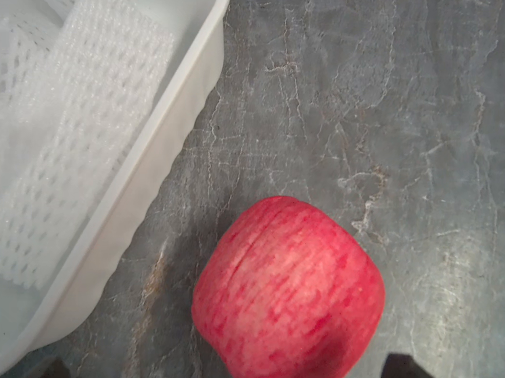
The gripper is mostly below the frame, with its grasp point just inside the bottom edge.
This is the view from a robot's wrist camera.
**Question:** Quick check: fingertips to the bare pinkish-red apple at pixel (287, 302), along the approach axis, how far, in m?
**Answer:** around 0.021 meters

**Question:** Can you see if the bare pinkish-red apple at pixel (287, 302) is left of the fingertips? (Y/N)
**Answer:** N

